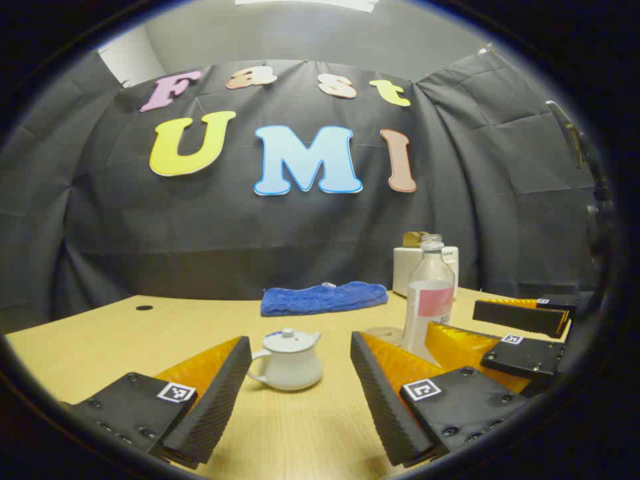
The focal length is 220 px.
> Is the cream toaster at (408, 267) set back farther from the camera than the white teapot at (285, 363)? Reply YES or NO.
YES
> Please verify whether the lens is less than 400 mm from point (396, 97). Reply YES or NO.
NO
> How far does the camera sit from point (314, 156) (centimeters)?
68.9 cm from the camera.
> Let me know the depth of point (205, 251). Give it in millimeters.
Somewhere near 582 mm.
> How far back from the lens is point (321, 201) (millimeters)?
It's about 674 mm away.
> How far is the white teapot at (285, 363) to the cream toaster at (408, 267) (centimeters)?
Approximately 52.2 cm.
